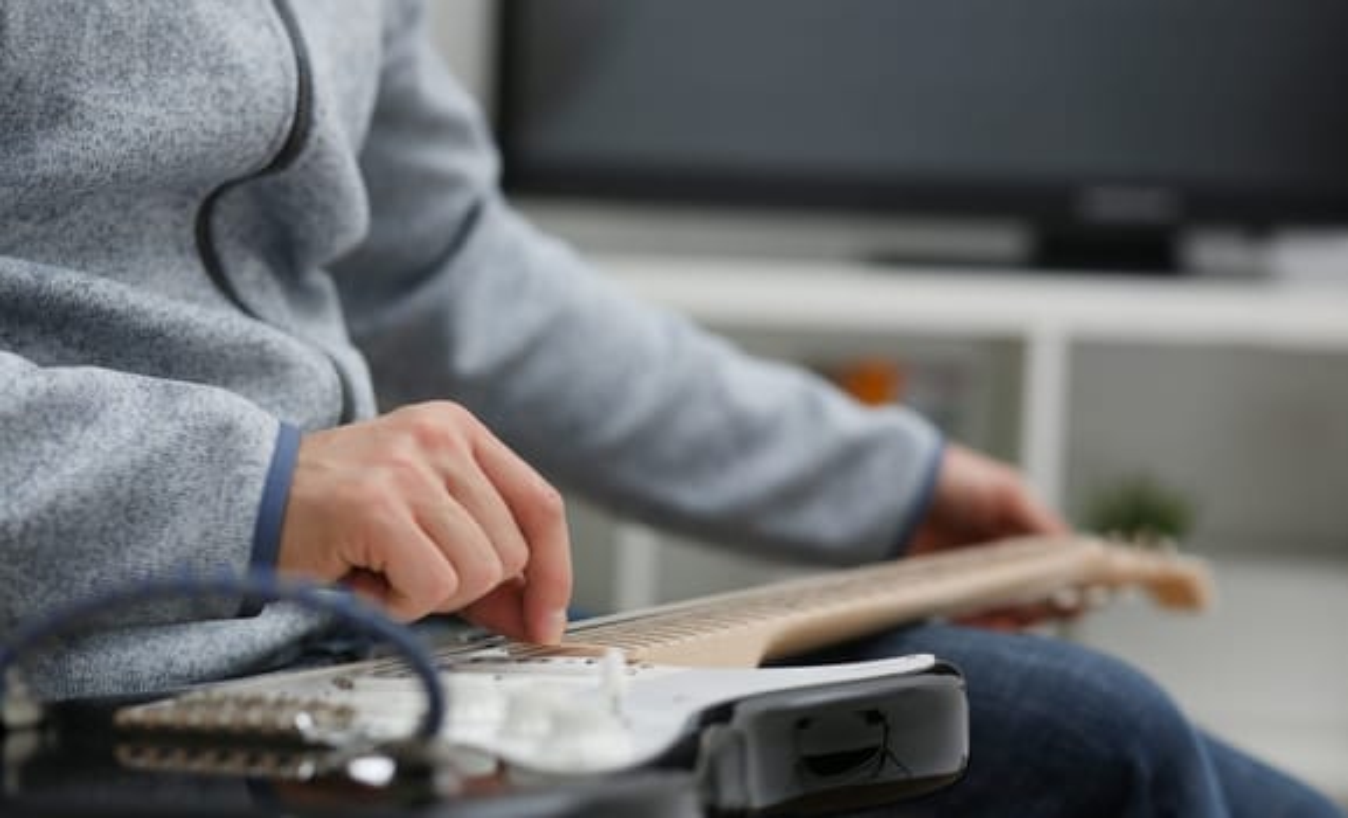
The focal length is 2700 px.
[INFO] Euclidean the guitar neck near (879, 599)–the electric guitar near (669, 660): 0.9 ft
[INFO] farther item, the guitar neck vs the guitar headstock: The guitar headstock
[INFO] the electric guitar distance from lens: 5.0 ft
